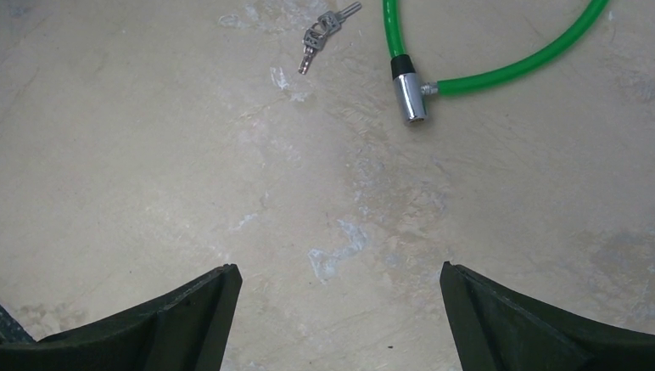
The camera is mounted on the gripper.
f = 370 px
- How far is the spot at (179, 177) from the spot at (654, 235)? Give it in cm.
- 41.1 centimeters
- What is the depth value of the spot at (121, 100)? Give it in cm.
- 37.8 centimeters
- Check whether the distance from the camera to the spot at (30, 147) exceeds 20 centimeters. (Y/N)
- Y
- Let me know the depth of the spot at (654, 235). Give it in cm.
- 27.5 centimeters
